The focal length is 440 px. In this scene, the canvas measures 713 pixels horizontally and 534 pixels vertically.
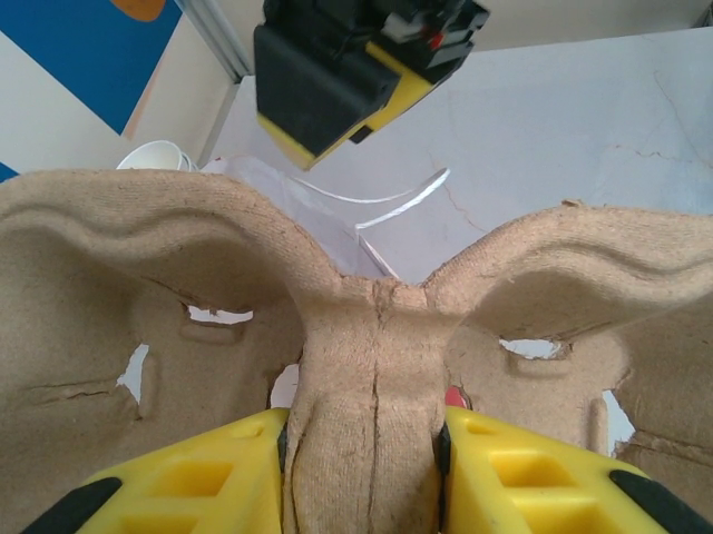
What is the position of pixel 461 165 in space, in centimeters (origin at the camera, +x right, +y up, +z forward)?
(13.4, 13.0, 56.2)

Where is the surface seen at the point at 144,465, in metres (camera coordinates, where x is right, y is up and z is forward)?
(-0.033, -0.031, 0.067)

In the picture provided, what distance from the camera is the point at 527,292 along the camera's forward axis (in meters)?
0.090

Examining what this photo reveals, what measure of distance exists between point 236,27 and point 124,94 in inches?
9.77

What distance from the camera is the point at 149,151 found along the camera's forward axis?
0.463 meters

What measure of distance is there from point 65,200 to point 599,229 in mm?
102

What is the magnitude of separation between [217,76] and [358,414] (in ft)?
2.758

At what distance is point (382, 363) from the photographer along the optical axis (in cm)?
7.8

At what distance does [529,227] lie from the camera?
0.255 feet

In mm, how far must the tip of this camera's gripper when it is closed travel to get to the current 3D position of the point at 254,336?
36

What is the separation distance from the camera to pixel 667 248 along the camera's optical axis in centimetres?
8.1

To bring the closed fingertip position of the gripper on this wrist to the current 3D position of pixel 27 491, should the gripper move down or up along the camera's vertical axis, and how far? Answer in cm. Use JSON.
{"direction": "down", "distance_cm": 2.3}

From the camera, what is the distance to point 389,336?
7.9cm

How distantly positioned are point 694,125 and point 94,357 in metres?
0.612

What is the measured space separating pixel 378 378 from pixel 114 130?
653mm

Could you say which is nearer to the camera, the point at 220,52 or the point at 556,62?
the point at 556,62

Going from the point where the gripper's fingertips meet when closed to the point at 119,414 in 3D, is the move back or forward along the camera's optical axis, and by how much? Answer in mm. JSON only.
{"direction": "forward", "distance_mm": 26}

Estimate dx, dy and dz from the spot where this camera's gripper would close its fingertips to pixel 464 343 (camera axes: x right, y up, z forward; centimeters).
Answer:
(2.4, 1.6, 1.3)

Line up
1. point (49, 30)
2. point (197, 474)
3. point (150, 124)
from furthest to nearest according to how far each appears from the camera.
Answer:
point (150, 124)
point (49, 30)
point (197, 474)

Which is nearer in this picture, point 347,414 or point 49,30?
point 347,414

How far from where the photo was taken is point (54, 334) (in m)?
0.111

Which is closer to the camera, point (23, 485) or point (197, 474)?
point (197, 474)

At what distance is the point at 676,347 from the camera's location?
111 mm

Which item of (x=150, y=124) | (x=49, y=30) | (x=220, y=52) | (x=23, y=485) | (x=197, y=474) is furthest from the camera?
(x=220, y=52)

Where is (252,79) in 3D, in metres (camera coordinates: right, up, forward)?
(-0.187, 0.334, 0.778)

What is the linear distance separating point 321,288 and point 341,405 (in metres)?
0.020

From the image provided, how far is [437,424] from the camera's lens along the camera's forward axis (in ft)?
0.252
